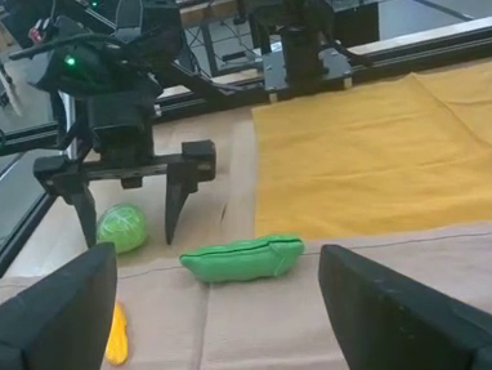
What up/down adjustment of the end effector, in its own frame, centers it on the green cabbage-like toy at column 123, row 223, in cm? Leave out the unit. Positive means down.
10.7
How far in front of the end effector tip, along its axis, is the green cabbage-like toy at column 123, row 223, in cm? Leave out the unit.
26.6
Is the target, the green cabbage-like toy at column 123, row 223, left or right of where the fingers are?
left
